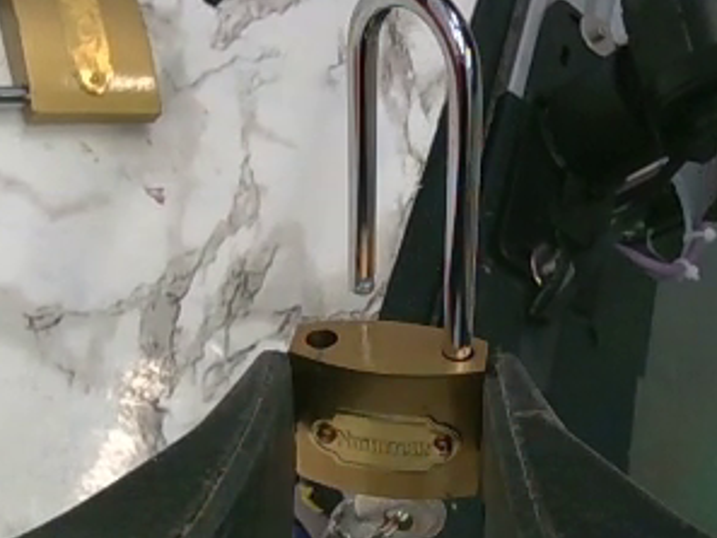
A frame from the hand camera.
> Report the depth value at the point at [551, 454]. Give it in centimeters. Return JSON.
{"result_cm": 10.3}
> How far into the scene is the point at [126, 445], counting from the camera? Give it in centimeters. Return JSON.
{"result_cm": 33.6}
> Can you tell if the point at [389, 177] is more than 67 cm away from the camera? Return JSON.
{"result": false}
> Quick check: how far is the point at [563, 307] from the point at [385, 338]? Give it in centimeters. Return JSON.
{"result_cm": 35.3}
